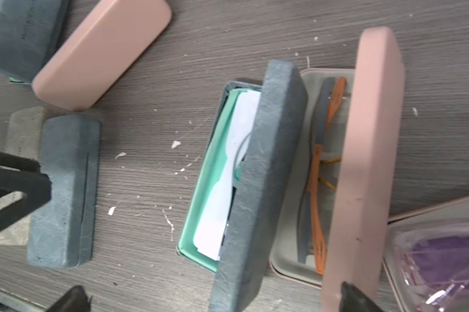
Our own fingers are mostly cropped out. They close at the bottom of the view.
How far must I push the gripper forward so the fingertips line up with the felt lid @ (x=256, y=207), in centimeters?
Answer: The felt lid @ (x=256, y=207) is 7.0 centimeters ahead.
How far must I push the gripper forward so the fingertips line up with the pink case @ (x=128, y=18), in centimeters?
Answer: The pink case @ (x=128, y=18) is 23.1 centimeters ahead.
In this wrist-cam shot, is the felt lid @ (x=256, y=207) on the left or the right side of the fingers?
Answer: right
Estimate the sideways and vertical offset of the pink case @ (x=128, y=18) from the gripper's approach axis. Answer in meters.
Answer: You'd move 0.094 meters to the left and 0.070 meters up.
